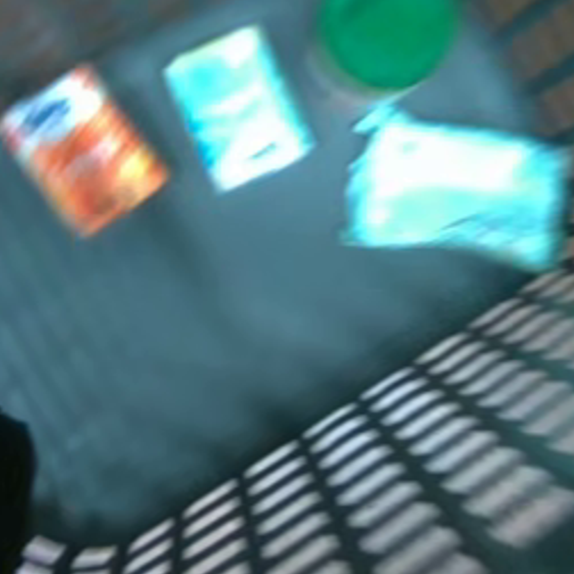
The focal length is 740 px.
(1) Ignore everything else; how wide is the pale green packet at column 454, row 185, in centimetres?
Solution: Approx. 6.8 centimetres.
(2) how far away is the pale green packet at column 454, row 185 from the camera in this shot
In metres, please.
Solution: Approx. 0.422 metres.
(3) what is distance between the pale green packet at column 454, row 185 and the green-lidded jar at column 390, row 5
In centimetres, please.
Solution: Approx. 11.1 centimetres.
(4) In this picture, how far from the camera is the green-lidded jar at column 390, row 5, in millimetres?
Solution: Approx. 366 millimetres.
